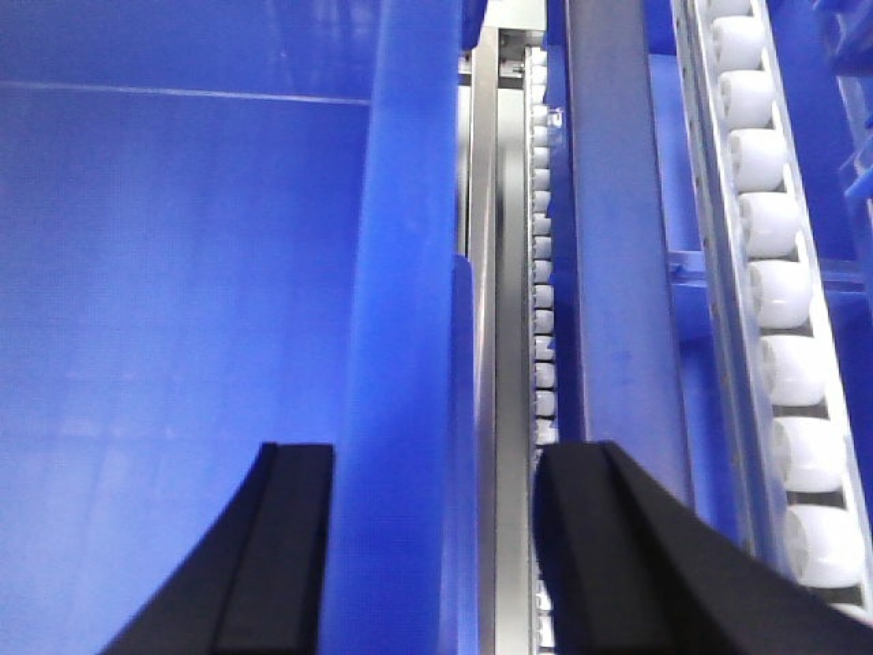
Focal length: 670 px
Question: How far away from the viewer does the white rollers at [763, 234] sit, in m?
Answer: Approximately 0.303 m

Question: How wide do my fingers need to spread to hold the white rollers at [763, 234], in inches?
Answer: Approximately 1.0 in

